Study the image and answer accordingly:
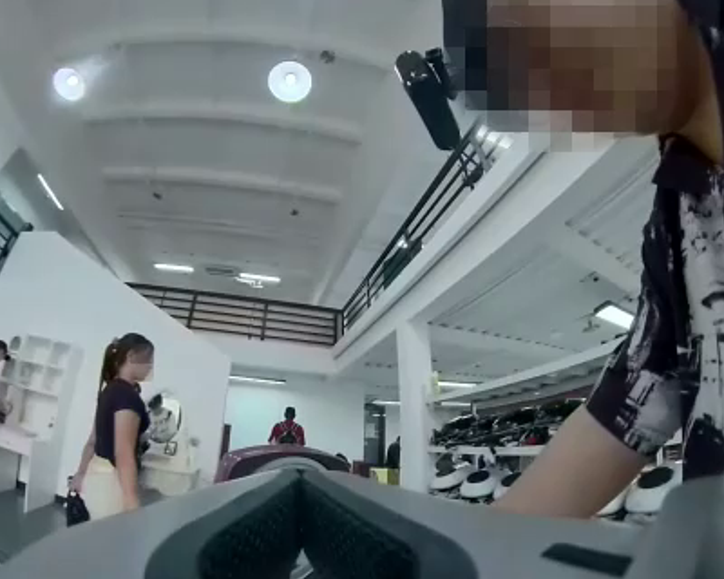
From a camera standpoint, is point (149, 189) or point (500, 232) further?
point (149, 189)

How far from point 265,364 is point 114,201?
5.610 m

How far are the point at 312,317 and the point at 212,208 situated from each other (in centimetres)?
360.0

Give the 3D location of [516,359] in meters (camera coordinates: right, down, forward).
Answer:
(2.713, 1.107, 4.545)

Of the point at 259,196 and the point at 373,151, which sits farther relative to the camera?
the point at 259,196

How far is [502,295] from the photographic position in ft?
9.342

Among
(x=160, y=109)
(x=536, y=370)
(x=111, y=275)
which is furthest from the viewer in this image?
(x=160, y=109)

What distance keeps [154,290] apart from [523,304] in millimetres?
5911

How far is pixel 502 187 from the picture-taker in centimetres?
170.9

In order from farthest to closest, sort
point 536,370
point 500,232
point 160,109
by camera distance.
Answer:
point 160,109 > point 500,232 > point 536,370

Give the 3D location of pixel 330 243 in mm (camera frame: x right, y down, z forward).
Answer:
(-779, -1188, 7031)

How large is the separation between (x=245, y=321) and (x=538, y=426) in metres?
4.637

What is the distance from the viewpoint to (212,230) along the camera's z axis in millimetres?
6381

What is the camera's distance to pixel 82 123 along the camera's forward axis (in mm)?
3349

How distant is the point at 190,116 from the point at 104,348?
425.5cm

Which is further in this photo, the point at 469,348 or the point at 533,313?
the point at 469,348

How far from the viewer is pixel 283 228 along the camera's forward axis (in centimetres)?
671.8

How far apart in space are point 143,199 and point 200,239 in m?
1.811

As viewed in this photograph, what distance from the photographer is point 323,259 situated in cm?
754.7

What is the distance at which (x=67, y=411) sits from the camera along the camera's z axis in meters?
1.706

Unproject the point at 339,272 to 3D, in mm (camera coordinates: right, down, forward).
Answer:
(-524, -416, 6585)

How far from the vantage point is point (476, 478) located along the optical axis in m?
1.735

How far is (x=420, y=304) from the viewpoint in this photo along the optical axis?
2.574 meters
